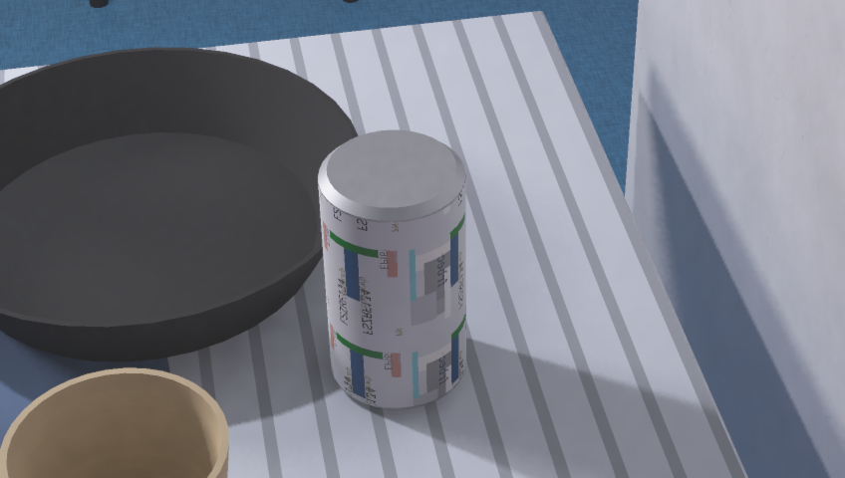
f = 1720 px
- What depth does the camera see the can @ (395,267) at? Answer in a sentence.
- The depth is 761 millimetres.
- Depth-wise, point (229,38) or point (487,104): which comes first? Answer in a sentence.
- Point (487,104) sits closer.
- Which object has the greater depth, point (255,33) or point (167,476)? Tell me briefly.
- Point (255,33), by depth.
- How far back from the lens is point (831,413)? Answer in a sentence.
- That's 859 millimetres.
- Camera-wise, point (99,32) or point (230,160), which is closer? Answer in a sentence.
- Point (230,160) is closer.
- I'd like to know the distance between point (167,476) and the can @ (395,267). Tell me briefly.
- ~135 millimetres
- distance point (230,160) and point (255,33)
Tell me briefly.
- ~1584 millimetres
